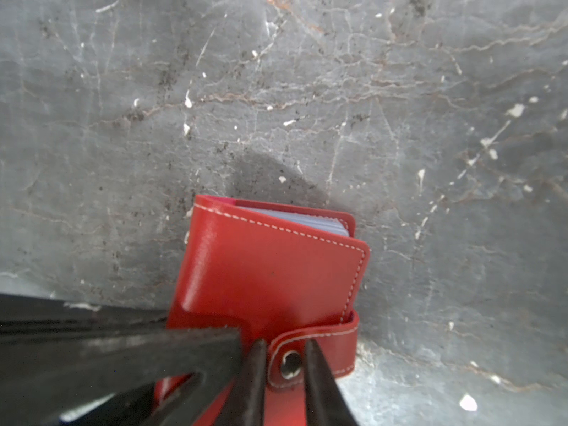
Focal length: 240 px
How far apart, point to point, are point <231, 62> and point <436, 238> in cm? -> Around 12.7 centimeters.
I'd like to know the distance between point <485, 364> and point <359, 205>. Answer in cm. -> Looks like 9.3 centimeters.
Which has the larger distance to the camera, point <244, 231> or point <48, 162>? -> Probably point <48, 162>.
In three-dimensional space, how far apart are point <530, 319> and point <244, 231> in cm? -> Somewhere around 13.8 centimeters.
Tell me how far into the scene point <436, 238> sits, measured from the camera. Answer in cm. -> About 11.2 centimeters from the camera.
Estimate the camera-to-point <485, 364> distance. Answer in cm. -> Close to 11.3 centimeters.
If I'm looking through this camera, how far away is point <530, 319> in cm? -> Looks like 11.0 centimeters.
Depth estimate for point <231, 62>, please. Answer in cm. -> It's about 11.9 centimeters away.
